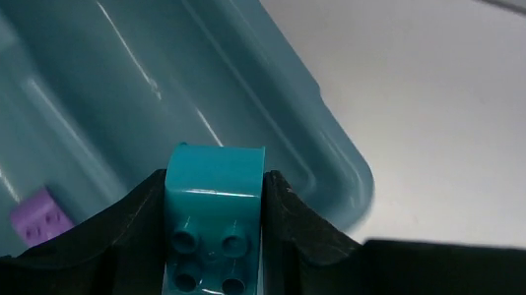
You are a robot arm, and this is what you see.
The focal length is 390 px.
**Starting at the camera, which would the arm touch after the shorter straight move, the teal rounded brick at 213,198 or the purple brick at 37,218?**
The teal rounded brick

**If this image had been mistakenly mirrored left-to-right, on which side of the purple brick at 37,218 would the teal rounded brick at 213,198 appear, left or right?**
Left

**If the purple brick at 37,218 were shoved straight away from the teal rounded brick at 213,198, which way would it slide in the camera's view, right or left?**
Left

